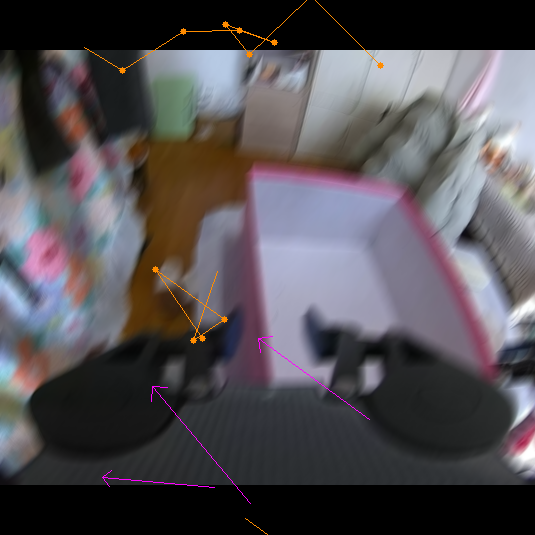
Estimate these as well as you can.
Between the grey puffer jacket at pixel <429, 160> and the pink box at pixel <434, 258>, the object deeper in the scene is the grey puffer jacket.
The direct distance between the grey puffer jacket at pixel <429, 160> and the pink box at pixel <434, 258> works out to 840 millimetres.
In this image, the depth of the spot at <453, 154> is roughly 665 millimetres.
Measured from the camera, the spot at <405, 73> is 1328 millimetres away.
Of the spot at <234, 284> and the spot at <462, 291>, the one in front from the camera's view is the spot at <462, 291>.
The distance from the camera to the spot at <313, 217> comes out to 306 millimetres.
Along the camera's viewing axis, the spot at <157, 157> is 1739 millimetres out.
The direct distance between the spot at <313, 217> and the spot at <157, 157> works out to 1871 millimetres.
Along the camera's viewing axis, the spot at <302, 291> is 293 millimetres out.
